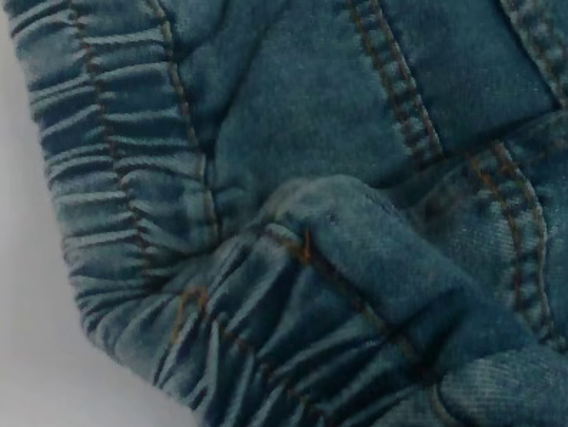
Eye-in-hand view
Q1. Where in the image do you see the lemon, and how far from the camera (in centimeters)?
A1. not in frame

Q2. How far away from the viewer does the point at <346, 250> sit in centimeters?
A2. 19cm

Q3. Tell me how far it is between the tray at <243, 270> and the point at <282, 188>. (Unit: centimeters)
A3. not in the image

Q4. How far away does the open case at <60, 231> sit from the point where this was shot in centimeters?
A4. not in frame

